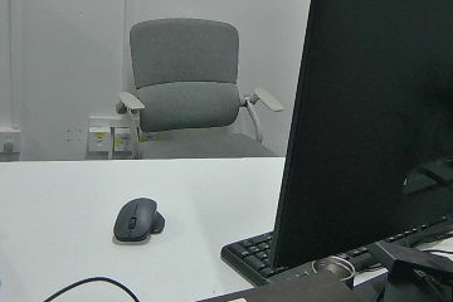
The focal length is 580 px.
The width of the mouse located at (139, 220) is 0.072 m.
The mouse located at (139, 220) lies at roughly 0.904 m from the camera.
